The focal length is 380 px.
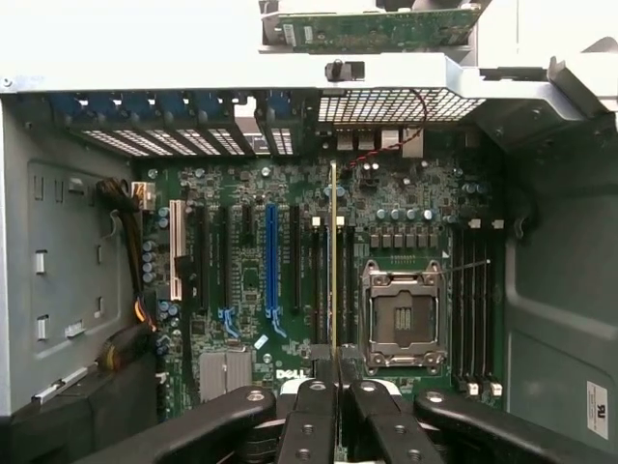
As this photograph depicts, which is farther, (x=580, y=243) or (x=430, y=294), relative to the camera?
(x=430, y=294)

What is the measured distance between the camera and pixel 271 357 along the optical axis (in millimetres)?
339

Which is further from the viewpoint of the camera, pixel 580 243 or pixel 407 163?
pixel 407 163

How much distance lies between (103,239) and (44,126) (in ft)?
0.31

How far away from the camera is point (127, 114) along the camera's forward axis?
0.741 feet

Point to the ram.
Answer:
(335, 261)

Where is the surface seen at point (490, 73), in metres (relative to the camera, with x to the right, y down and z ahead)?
(0.099, -0.088, 0.204)

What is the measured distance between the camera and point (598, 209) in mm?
236

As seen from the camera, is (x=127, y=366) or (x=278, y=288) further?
(x=278, y=288)

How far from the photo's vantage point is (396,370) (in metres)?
0.34

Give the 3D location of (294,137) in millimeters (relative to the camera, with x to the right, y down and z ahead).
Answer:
(-10, -69, 265)

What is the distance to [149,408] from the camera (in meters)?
0.30

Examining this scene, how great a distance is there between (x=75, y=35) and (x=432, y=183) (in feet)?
1.16

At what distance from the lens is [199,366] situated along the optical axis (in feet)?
1.11

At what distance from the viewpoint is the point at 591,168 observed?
23.6 cm

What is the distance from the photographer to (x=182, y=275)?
31.7 cm

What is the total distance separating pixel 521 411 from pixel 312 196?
25.4 centimetres

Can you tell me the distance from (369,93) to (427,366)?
240mm
